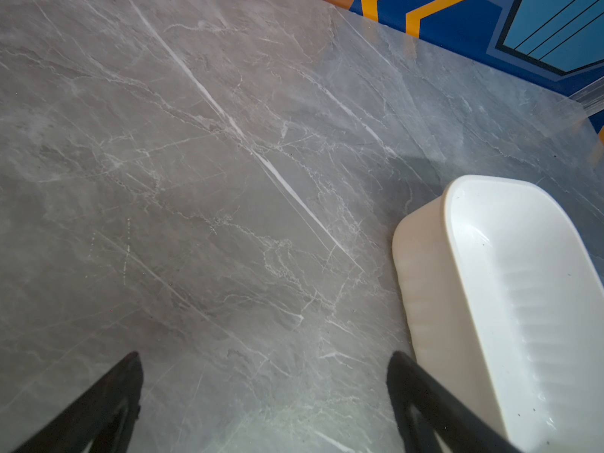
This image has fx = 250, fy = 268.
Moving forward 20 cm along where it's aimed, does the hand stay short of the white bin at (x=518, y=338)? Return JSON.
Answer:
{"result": false}
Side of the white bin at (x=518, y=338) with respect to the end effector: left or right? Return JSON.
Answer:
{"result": "right"}
